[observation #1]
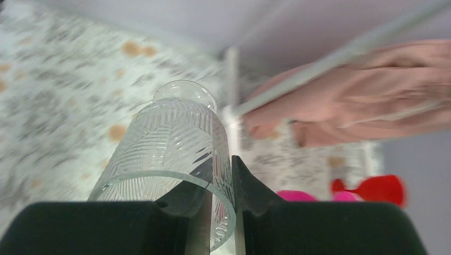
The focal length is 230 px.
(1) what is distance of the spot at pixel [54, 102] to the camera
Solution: roughly 0.447 meters
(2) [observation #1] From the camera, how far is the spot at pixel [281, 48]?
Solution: roughly 0.607 meters
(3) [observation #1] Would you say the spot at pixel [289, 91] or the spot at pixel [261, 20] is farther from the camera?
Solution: the spot at pixel [261, 20]
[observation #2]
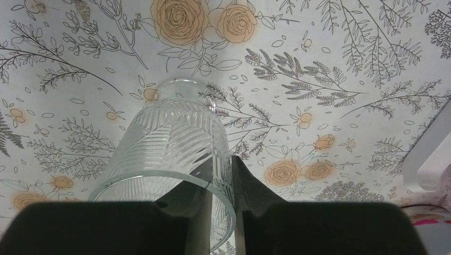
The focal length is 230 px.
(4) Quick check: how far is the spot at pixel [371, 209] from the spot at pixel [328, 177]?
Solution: roughly 0.245 meters
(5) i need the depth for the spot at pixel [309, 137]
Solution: roughly 0.224 meters
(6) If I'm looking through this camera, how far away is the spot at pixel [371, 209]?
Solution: roughly 0.033 meters
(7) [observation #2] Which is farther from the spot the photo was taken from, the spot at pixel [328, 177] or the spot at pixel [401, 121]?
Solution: the spot at pixel [328, 177]
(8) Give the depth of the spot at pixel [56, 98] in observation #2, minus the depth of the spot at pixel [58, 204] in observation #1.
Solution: 0.154 meters
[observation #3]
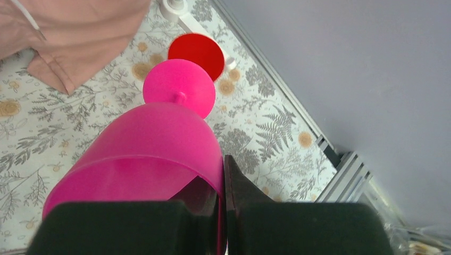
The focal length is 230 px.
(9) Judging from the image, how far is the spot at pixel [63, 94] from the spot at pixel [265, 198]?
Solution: roughly 0.450 meters
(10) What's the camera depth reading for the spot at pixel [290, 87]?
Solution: roughly 0.649 meters
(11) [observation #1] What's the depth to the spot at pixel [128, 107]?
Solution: roughly 0.503 meters
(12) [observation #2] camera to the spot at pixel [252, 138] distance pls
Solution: roughly 0.220 meters
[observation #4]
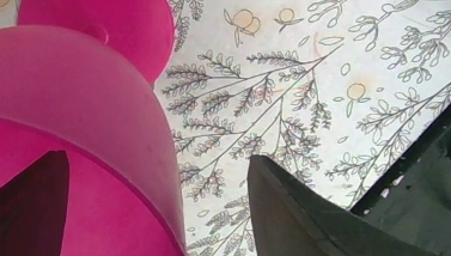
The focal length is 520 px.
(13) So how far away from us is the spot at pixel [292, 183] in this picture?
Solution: roughly 0.118 meters
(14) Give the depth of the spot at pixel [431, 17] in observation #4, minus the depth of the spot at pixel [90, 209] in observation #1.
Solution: 0.219 meters
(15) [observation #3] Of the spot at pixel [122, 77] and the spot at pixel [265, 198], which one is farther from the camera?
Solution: the spot at pixel [122, 77]
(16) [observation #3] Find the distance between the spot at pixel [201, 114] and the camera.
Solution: roughly 0.240 meters
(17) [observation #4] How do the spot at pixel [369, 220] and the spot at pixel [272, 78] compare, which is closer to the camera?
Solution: the spot at pixel [272, 78]
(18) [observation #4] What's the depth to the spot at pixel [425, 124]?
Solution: roughly 0.281 meters
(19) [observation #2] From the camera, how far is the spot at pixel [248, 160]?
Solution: roughly 0.235 meters
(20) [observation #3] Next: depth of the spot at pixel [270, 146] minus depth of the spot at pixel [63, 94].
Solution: roughly 0.130 meters
